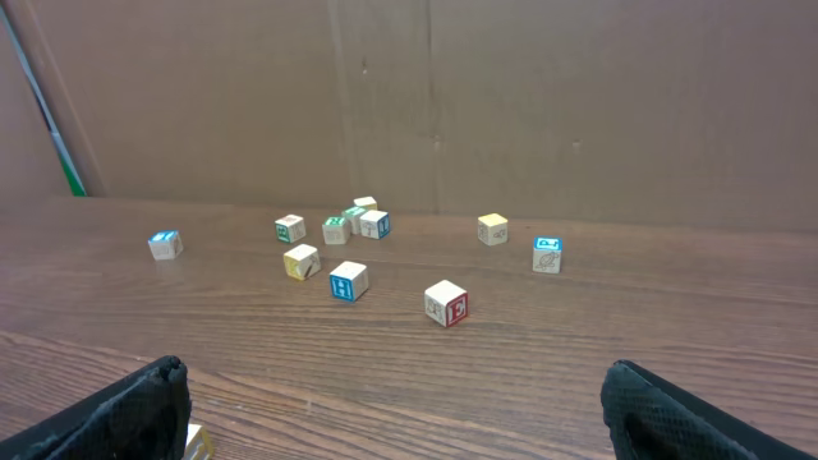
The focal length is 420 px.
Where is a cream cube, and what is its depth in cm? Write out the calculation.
Pixel: (302, 261)
Edges: (287, 270), (317, 254)
Apparent size = √((317 - 287)² + (270 - 254)²) = 34 px
Actual size ≈ 4.2 cm
Depth = focal length × actual size / apparent size = 420 × 4.2 / 34 = 51.9 cm
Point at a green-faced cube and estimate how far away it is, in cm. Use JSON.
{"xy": [290, 230], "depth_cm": 59.1}
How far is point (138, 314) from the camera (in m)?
0.46
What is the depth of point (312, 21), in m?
0.60
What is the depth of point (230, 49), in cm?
66.5
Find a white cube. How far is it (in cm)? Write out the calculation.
Pixel: (447, 295)
Edges: (446, 280), (446, 326)
Apparent size = 326 - 280 = 46 px
Actual size ≈ 4.5 cm
Depth = focal length × actual size / apparent size = 420 × 4.5 / 46 = 41.1 cm
